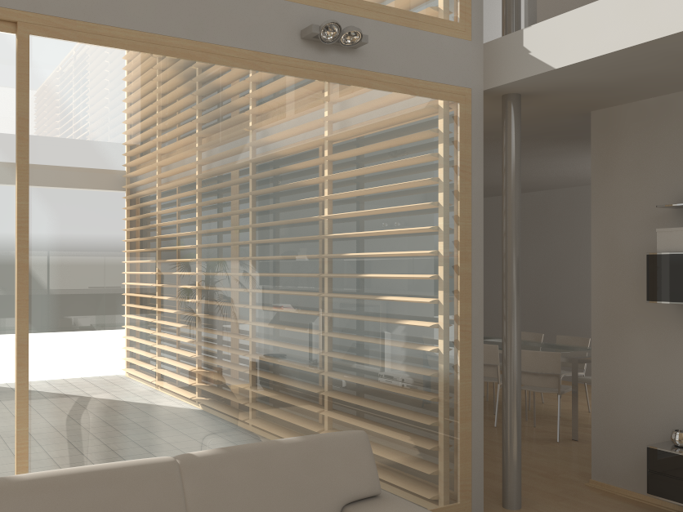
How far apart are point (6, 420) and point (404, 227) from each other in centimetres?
237

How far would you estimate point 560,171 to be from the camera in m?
8.56

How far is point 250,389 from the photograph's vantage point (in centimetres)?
375

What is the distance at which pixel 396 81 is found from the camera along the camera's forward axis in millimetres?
4296

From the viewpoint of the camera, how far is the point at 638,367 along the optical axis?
4.95m

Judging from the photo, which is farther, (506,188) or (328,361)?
(506,188)

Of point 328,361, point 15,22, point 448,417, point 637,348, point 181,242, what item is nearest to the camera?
point 15,22

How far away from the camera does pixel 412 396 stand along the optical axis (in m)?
4.33

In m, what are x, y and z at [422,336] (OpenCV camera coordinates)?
(0.49, 0.48, 4.38)

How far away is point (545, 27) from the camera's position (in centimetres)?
425

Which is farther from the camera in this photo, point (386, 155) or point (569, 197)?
point (569, 197)

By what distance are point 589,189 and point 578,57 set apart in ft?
20.4

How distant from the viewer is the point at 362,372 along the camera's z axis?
4136 mm

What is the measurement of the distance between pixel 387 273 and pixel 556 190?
269 inches

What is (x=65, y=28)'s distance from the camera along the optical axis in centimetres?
328

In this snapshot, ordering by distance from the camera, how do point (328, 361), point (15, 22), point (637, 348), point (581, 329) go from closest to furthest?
point (15, 22)
point (328, 361)
point (637, 348)
point (581, 329)

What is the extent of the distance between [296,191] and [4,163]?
1.46 meters

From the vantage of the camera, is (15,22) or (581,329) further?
(581,329)

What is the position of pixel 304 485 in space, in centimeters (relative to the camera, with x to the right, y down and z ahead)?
(-15, 93, 291)

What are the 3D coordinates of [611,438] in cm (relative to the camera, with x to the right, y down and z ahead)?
(189, 128, 512)

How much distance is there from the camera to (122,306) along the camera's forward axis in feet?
11.2

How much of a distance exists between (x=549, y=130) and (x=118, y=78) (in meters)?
3.80

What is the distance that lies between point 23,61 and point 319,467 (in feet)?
7.17
